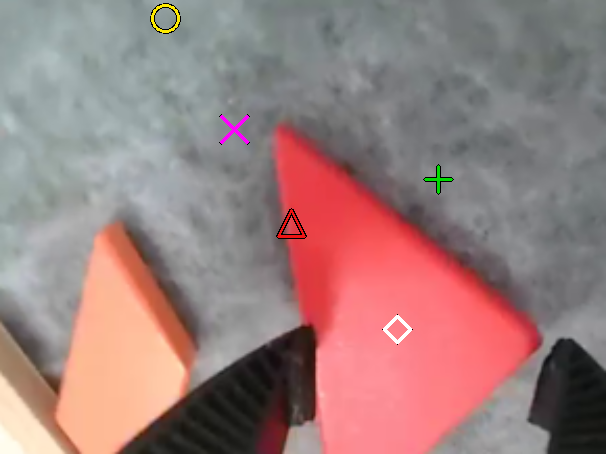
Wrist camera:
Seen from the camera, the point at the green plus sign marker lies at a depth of 12.1 centimeters.
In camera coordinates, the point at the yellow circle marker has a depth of 11.9 centimeters.
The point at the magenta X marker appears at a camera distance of 12.4 centimeters.
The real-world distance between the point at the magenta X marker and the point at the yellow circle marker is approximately 2.4 centimeters.
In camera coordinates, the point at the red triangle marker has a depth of 12.4 centimeters.
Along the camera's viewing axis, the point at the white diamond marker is 12.4 centimeters out.
